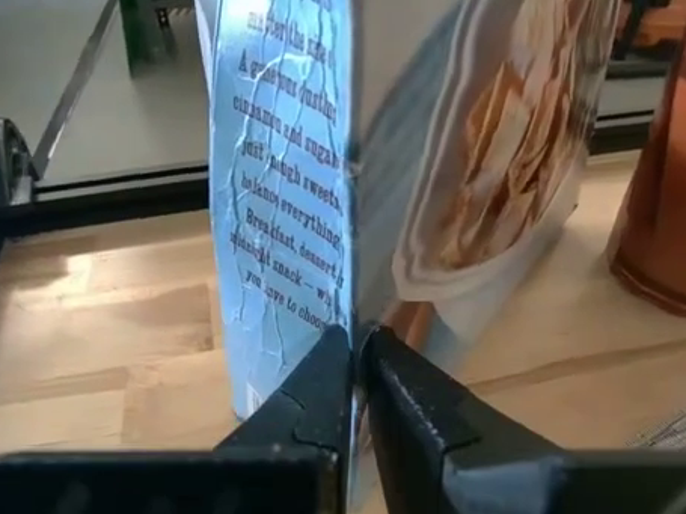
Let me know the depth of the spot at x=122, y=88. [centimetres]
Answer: The camera is 249.1 centimetres from the spot at x=122, y=88.
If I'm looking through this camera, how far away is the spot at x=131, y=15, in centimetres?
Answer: 255.8 centimetres or so.
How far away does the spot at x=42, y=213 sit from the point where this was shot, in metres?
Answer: Maybe 0.243 metres.
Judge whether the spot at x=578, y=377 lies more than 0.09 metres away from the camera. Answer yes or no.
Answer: Yes.
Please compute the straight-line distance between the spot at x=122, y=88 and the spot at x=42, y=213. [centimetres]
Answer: About 260.6 centimetres.
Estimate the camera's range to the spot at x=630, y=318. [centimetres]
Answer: Around 21.7 centimetres.
